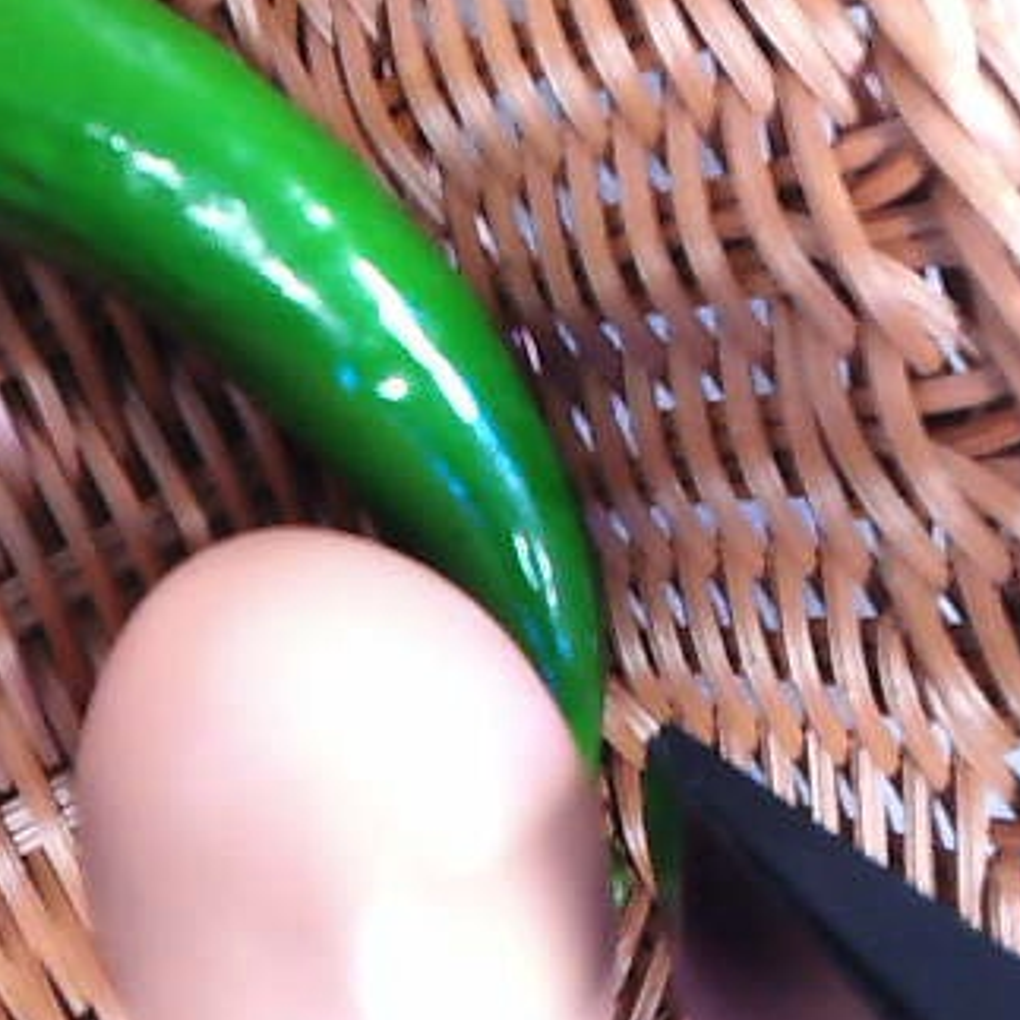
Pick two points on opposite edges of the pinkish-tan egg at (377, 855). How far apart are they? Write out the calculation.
Physical size ≈ 4.2 cm
Edges: (83, 855), (601, 855)
Size in the image = 601 - 83 = 518 px
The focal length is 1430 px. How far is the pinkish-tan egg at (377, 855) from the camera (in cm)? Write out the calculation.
Distance = focal length * physical size / size in the image = 1430 * 4.2 / 518 = 11.6 cm
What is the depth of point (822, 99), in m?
0.111
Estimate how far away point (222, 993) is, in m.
0.111
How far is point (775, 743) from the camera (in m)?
0.143
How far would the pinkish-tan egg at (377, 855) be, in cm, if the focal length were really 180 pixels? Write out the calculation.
Distance = focal length * physical size / size in the image = 180 * 4.2 / 518 = 1.5 cm
